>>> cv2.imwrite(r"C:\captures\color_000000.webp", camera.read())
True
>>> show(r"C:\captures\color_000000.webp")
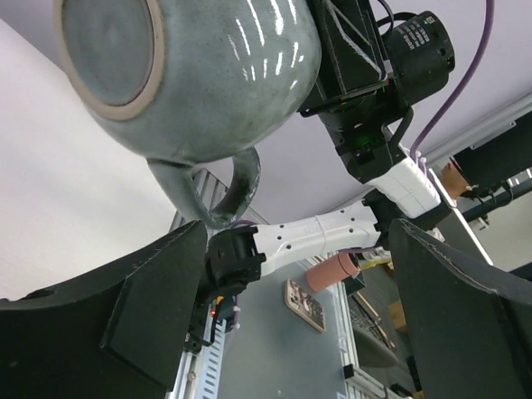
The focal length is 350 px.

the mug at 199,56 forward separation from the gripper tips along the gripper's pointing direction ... 0.6 inches
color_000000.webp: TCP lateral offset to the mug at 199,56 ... left: 1.2 inches
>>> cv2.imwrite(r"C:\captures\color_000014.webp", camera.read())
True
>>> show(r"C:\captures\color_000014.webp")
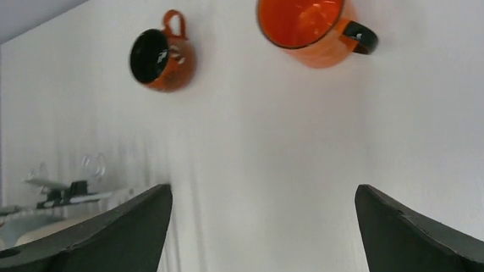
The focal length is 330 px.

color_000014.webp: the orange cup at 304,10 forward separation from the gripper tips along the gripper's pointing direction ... 11.0 inches
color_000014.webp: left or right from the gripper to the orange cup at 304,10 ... right
